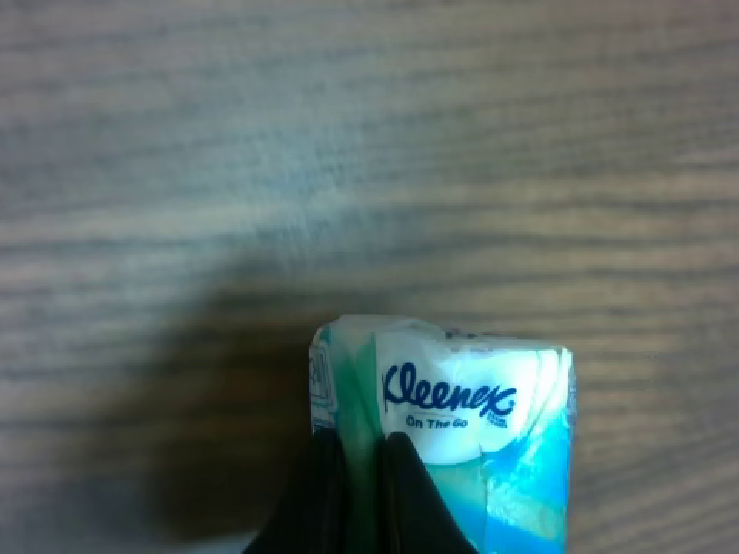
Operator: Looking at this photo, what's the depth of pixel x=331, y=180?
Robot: approx. 4.4 inches
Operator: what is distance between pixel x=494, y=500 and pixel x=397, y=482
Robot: approx. 1.0 inches
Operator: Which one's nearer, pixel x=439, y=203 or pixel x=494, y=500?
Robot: pixel x=494, y=500
